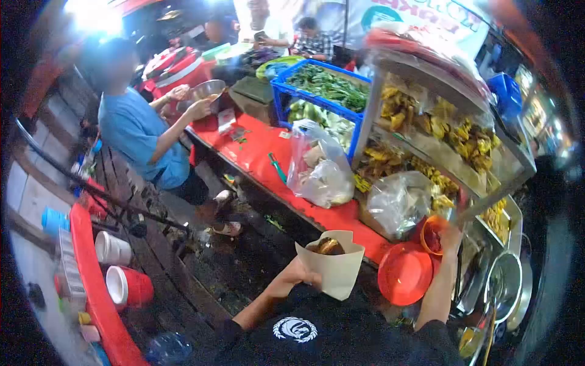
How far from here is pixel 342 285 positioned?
1.130 feet

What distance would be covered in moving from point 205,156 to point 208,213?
1.782 feet

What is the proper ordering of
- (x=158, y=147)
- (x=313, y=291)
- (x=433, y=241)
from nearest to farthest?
(x=313, y=291)
(x=433, y=241)
(x=158, y=147)

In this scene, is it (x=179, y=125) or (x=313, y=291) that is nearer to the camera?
(x=313, y=291)

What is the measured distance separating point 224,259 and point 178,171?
95.6cm

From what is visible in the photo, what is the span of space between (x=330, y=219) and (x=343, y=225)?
5.4 centimetres

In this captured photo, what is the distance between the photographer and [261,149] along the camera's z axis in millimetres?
817

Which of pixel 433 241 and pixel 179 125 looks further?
pixel 179 125

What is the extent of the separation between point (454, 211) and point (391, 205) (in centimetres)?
41.1

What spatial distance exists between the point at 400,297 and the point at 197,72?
1.598 meters

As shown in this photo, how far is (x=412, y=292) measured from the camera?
479 millimetres

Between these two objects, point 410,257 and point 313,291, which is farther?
point 410,257

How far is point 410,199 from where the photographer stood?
1.838 ft

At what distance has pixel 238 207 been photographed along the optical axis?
161.0 cm

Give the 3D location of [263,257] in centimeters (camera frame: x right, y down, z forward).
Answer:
(-28.4, 61.0, 156.6)

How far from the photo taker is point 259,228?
5.171 feet

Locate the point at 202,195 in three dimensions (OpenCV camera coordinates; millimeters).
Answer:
(-886, 66, 1629)

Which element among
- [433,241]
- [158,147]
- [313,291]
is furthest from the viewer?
[158,147]

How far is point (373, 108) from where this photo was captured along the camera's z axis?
17.76 inches

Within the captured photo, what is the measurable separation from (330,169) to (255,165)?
14.61 inches

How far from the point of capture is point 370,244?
22.71 inches

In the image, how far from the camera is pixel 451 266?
37.6 cm

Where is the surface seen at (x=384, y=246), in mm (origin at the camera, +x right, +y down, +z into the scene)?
(305, 198, 570)
